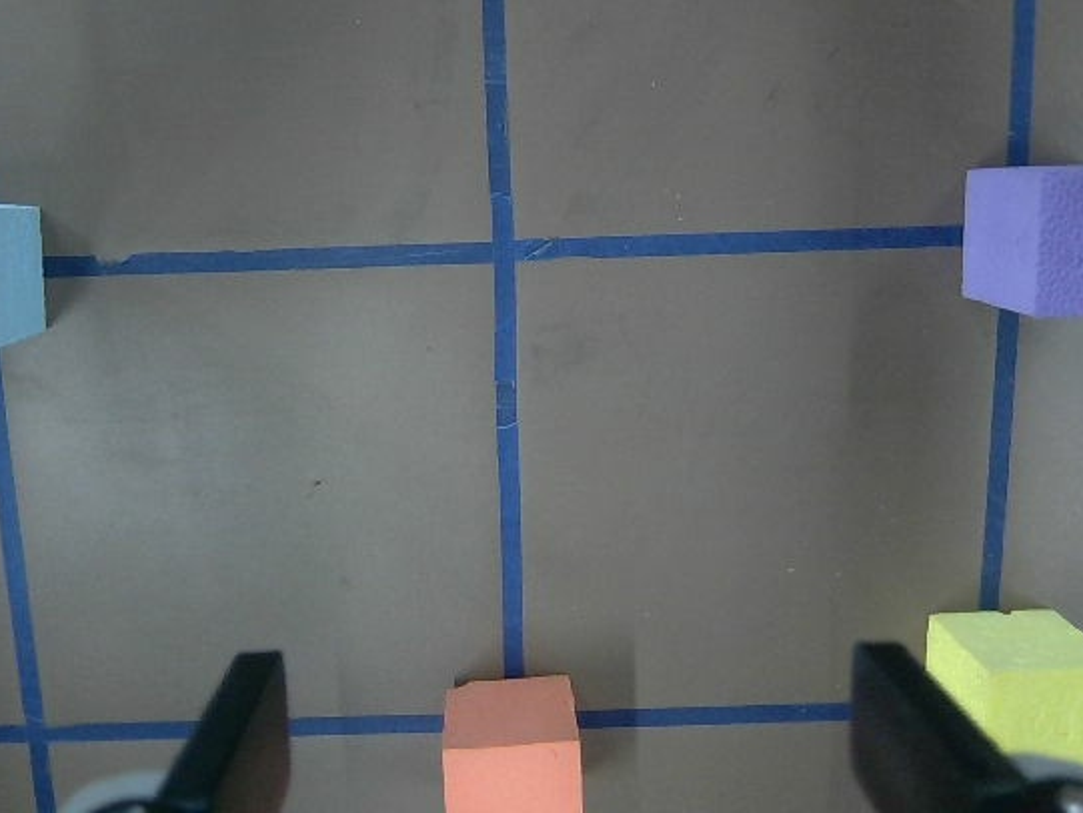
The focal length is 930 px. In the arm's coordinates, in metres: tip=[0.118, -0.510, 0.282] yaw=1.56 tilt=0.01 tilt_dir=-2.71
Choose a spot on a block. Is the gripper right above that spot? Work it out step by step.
Block: at (511, 737)
Going straight down, the gripper lands at: (524, 393)
Offset right in the image ≈ -0.010 m
Offset up in the image ≈ -0.148 m
Image right, in the arm's axes = (cos(yaw), sin(yaw)) = (cos(1.56), sin(1.56)) = (0.011, 1.000)
Image up, in the arm's axes = (-sin(yaw), cos(yaw)) = (-1.000, 0.011)
Move = offset right · image right + offset up · image up = -0.010 · (0.011, 1.000) + (-0.148) · (-1.000, 0.011) = (0.148, -0.012) m
New position = tip + move = (0.118, -0.510) + (0.148, -0.012) = (0.266, -0.522) m
Length of the move = √(0.148² + (-0.012)²) = 0.148 m
Lined up (within 0.02 m)? 0.148 ≥ 0.02, so no
